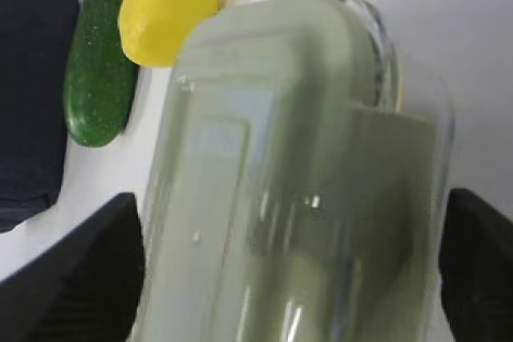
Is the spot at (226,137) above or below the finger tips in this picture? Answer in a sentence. In the picture, the spot at (226,137) is above the finger tips.
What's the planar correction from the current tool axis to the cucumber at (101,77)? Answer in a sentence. To line the gripper up with the cucumber at (101,77) in its own frame, it should move 118 millimetres to the left and 49 millimetres down.
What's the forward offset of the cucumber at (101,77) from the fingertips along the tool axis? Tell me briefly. Roughly 232 millimetres ahead of the tips.
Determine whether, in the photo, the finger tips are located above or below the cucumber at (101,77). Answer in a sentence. In the photo, the finger tips are below the cucumber at (101,77).
